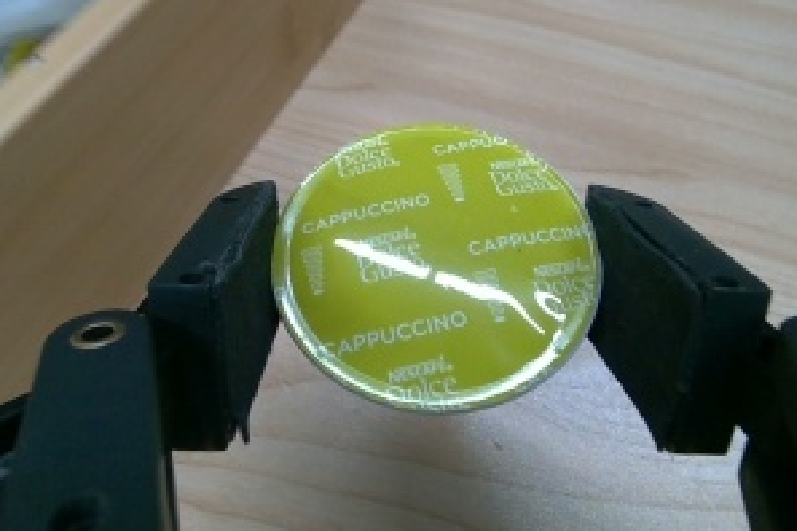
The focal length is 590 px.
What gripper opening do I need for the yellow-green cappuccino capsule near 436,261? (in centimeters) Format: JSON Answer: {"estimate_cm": 4.7}
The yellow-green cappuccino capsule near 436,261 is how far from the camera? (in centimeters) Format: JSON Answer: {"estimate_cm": 8.2}
